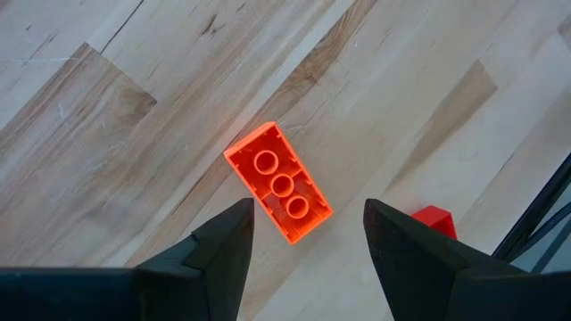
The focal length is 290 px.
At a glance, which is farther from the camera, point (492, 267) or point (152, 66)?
point (152, 66)

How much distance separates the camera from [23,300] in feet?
0.115

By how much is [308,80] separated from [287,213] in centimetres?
8.2

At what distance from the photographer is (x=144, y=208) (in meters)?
0.163

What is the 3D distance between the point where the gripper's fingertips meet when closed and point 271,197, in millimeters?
56

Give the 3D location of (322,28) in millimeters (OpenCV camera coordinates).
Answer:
(22, -83, 176)

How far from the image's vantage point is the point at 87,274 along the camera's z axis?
3.5 cm

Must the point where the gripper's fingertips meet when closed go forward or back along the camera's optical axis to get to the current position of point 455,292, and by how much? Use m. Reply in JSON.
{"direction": "back", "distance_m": 0.050}

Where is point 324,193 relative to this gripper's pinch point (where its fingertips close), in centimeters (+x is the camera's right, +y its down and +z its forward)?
(1.5, 0.1, 8.3)

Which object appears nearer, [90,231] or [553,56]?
[90,231]

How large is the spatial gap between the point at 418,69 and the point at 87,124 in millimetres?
205

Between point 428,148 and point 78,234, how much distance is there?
9.01 inches

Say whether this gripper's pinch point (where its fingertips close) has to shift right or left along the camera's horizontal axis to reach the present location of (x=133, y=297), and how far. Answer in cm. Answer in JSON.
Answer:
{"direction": "left", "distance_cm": 2.9}

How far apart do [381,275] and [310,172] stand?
10.1cm

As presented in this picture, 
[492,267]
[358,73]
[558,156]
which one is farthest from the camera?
[558,156]

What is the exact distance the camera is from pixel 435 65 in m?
0.201

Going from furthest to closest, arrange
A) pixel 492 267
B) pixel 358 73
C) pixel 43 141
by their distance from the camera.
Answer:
pixel 358 73 → pixel 43 141 → pixel 492 267

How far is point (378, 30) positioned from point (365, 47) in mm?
14

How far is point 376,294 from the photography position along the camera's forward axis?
0.712 feet

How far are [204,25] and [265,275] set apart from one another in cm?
15.6

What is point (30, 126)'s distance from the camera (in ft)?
0.469

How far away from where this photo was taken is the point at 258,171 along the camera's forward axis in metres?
0.157

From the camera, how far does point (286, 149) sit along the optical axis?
6.25 inches

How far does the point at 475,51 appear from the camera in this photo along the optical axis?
20.8cm

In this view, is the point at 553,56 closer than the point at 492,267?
No

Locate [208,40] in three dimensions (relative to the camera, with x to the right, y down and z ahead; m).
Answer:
(-0.044, -0.068, 0.159)

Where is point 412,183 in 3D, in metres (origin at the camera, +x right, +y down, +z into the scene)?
(0.092, 0.015, 0.211)
